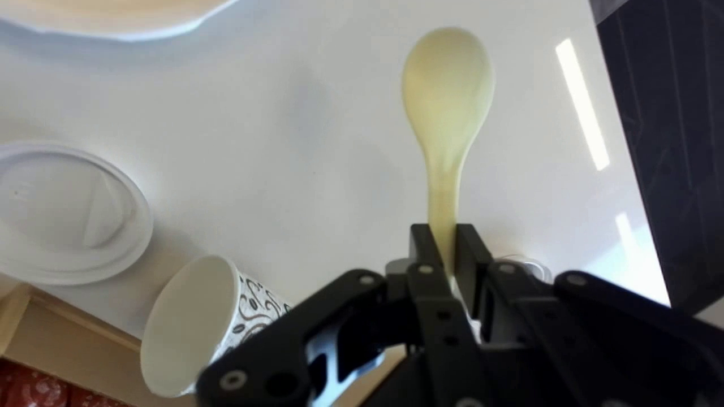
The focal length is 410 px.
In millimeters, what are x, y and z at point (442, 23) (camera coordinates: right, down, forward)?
(46, -109, 249)

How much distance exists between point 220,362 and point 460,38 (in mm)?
146

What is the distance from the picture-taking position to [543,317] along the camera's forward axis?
0.096 metres

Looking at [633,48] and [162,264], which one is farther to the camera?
[633,48]

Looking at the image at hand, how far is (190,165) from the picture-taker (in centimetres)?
25.1

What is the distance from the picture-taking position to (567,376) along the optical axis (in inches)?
3.02

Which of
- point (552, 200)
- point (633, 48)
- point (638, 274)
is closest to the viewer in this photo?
point (552, 200)

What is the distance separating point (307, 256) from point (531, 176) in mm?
194

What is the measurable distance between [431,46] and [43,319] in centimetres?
26.4

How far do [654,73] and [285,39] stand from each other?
142.1 centimetres

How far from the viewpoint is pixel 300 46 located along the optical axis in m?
0.232

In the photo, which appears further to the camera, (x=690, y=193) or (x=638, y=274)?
(x=690, y=193)

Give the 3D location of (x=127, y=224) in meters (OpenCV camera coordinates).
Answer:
(-0.143, 0.012, 0.251)

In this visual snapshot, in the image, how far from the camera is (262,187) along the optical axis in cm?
27.4

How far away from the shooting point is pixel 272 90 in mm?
241

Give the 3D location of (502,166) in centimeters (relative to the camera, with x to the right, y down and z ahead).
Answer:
(10.8, -3.0, 32.7)

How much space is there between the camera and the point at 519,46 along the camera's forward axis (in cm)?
27.3

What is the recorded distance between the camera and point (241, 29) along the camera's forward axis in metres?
0.219

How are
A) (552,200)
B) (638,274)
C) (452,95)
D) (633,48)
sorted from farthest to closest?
(633,48) > (638,274) > (552,200) > (452,95)

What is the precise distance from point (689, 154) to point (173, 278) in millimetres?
1811

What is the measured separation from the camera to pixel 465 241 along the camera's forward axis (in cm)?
15.2

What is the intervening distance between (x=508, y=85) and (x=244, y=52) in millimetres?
176

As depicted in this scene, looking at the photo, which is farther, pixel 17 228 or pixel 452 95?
pixel 17 228
